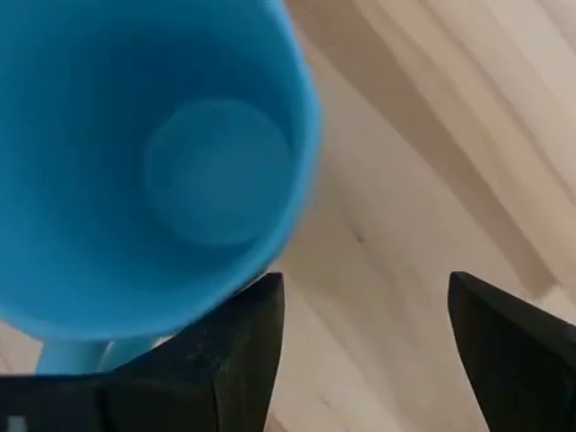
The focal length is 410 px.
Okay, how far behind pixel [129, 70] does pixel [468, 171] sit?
1.1 inches
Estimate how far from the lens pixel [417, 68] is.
6.9 inches
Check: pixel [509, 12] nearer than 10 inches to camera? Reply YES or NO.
YES
